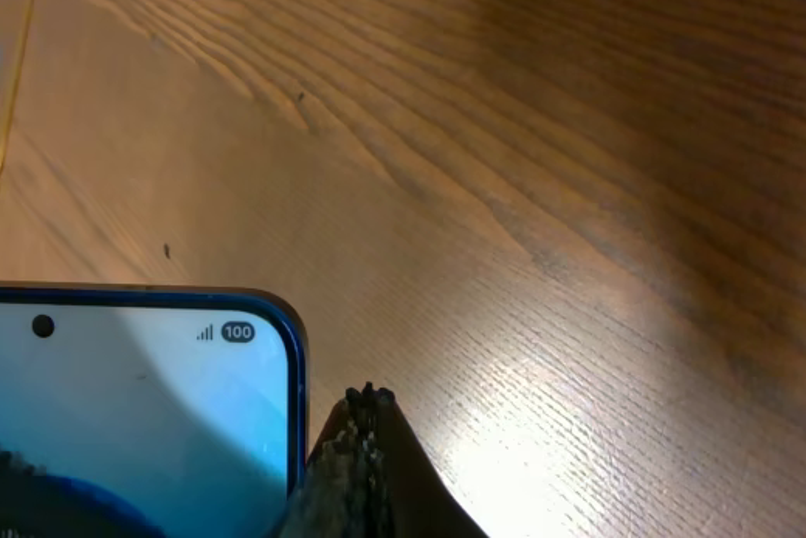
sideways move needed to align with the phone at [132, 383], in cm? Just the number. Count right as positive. -3.4
